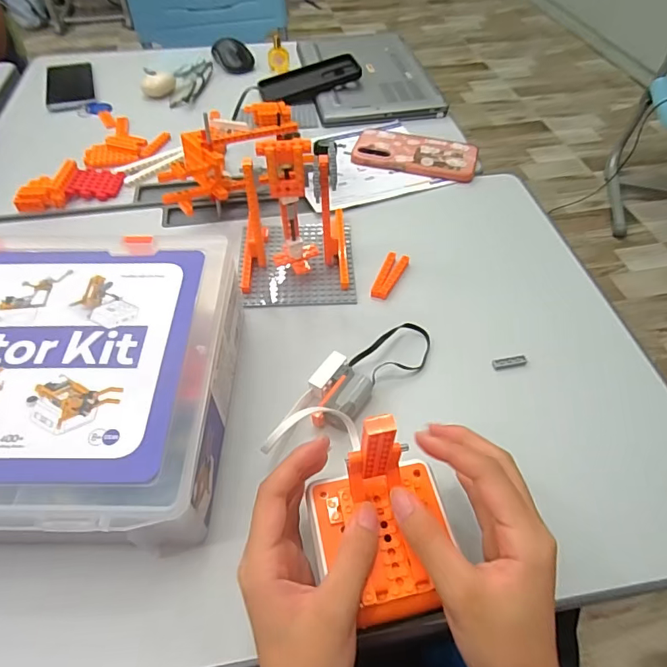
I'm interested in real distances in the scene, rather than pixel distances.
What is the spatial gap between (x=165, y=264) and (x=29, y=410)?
0.483 ft

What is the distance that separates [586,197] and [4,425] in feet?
5.793

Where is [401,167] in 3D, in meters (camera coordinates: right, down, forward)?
(0.091, -0.222, 0.624)

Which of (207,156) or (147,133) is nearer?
(207,156)

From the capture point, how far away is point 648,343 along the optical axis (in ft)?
4.111

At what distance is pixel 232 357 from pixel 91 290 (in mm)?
125

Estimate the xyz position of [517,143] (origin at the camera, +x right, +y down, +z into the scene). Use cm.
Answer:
(70.6, -73.1, 179.1)

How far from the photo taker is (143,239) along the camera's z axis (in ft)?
1.320

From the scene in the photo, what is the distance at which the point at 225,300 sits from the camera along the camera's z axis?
0.380 m

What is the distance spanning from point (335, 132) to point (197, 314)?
466mm

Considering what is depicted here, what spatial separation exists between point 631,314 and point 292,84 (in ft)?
3.830

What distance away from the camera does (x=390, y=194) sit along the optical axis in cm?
60.1

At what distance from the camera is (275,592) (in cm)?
24.4

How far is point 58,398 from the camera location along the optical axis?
30.9cm

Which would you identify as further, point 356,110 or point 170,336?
point 356,110

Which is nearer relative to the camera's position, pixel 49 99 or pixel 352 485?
pixel 352 485

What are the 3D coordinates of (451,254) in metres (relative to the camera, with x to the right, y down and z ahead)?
(0.138, -0.092, 0.542)

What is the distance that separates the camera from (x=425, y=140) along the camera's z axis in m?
0.658

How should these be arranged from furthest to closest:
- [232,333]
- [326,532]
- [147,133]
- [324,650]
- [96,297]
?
[147,133]
[232,333]
[96,297]
[326,532]
[324,650]

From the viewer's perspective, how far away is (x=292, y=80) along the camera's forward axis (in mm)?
759

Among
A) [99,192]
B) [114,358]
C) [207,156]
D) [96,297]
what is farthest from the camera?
[99,192]

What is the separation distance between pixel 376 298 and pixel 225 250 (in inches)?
6.67

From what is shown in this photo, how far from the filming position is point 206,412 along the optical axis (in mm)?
330
